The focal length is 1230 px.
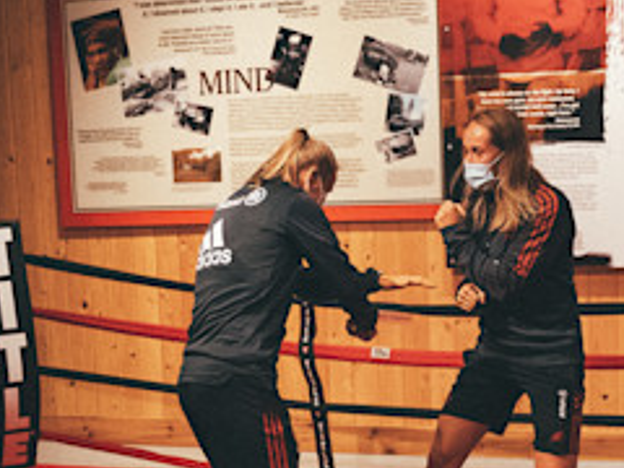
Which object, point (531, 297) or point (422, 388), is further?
point (422, 388)

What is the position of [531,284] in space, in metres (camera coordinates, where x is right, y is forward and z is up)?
(0.64, 3.58, -0.15)

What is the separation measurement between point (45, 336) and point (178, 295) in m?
0.82

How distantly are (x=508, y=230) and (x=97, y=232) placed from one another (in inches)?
123

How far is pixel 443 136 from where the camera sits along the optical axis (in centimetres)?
562

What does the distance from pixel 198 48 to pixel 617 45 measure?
1.95 metres

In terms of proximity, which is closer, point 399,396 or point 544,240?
point 544,240

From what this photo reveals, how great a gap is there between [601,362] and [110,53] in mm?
2833

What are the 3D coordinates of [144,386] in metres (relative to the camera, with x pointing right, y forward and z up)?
(-0.69, 5.08, -0.63)

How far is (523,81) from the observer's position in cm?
549

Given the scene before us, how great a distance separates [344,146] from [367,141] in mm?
115

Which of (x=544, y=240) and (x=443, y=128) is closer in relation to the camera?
(x=544, y=240)

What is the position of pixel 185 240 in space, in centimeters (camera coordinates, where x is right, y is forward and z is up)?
(-62, 603, -3)

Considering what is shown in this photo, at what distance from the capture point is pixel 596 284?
5543 millimetres

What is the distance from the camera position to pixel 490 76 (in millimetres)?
5523

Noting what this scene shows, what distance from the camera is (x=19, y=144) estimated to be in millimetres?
6251

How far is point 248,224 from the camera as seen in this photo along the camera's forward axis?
128 inches

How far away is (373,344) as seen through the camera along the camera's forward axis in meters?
5.73

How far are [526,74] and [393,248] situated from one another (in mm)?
1000

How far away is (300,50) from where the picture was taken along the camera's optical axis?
228 inches

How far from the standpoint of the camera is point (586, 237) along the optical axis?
548 centimetres
